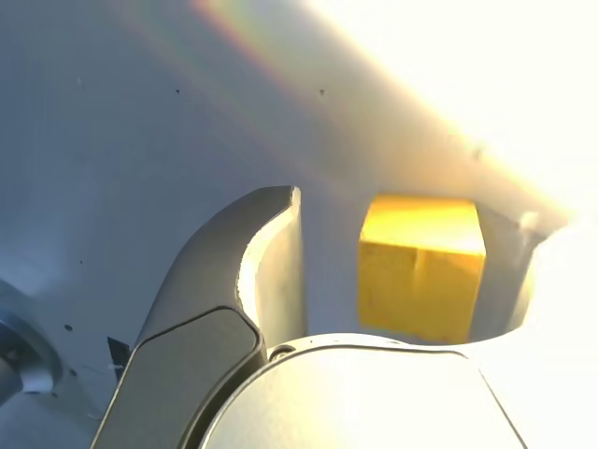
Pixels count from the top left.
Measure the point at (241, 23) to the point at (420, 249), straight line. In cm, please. 10.8 centimetres.
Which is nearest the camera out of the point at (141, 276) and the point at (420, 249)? The point at (420, 249).
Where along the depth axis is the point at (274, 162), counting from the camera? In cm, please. 16.5 centimetres.
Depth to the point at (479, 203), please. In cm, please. 14.3 centimetres.
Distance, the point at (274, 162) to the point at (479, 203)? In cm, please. 8.7 centimetres.
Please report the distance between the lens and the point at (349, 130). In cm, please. 14.6 centimetres.
